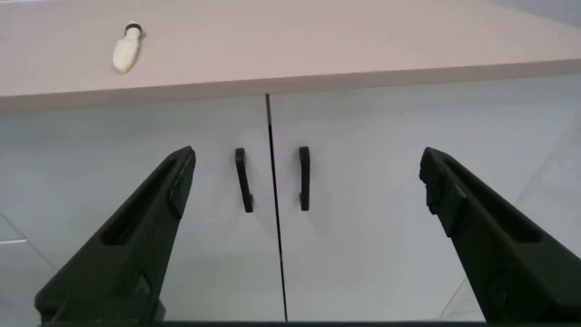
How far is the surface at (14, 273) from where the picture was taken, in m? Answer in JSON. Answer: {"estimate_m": 0.503}
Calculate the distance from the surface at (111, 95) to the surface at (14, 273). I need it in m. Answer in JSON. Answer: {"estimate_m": 0.439}
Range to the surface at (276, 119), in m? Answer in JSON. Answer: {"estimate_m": 0.318}
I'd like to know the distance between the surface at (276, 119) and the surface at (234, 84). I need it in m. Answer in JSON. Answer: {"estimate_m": 0.056}
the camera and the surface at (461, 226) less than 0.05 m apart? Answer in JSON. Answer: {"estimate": false}
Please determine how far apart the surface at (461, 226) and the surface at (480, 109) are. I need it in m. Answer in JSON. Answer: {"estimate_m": 0.296}
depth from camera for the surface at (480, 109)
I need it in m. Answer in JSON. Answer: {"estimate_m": 0.332}
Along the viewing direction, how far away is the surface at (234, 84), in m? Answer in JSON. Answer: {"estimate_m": 0.296}
